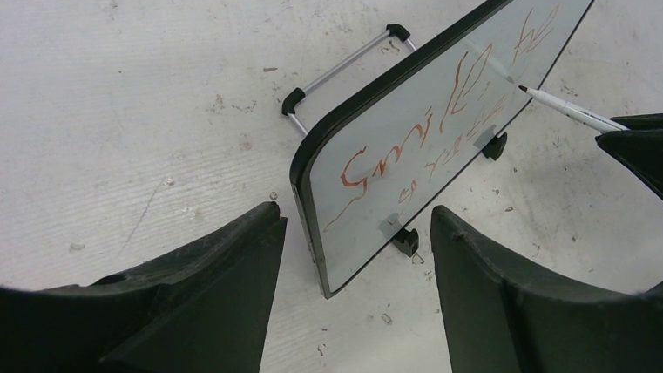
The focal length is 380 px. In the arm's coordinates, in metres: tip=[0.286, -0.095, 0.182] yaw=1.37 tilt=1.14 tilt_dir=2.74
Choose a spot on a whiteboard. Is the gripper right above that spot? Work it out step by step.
Whiteboard: pixel (383, 152)
Spot straight below the gripper: (336, 216)
Error right in the image ≈ 0.017 m
Error up in the image ≈ 0.028 m
Image right, in the arm's axes = (cos(yaw), sin(yaw)) = (cos(1.37), sin(1.37)) = (0.199, 0.980)
Image up, in the arm's axes = (-sin(yaw), cos(yaw)) = (-0.980, 0.199)
Move = error right · image right + error up · image up = 0.017 · (0.199, 0.980) + 0.028 · (-0.980, 0.199) = (-0.024, 0.022) m
Goal = tip + move = (0.286, -0.095) + (-0.024, 0.022) = (0.262, -0.073) m
Length of the move = √((-0.024)² + 0.022²) = 0.033 m
Lined up (within 0.02 m)? 0.033 ≥ 0.02, so no
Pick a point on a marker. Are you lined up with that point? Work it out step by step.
Marker: pixel (604, 125)
Spot straight below the gripper: (336, 216)
Error right in the image ≈ 0.201 m
Error up in the image ≈ 0.074 m
Image right, in the arm's axes = (cos(yaw), sin(yaw)) = (cos(1.37), sin(1.37)) = (0.199, 0.980)
Image up, in the arm's axes = (-sin(yaw), cos(yaw)) = (-0.980, 0.199)
Move = error right · image right + error up · image up = 0.201 · (0.199, 0.980) + 0.074 · (-0.980, 0.199) = (-0.033, 0.212) m
Goal = tip + move = (0.286, -0.095) + (-0.033, 0.212) = (0.253, 0.117) m
Length of the move = √((-0.033)² + 0.212²) = 0.215 m
Lined up (within 0.02 m)? 0.215 ≥ 0.02, so no
